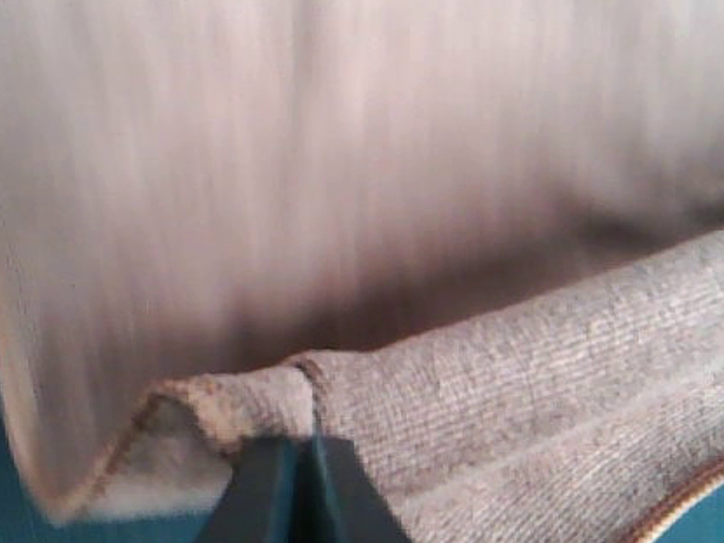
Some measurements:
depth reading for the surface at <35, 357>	18 cm
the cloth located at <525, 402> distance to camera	18 cm
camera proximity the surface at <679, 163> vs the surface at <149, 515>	The surface at <149, 515>
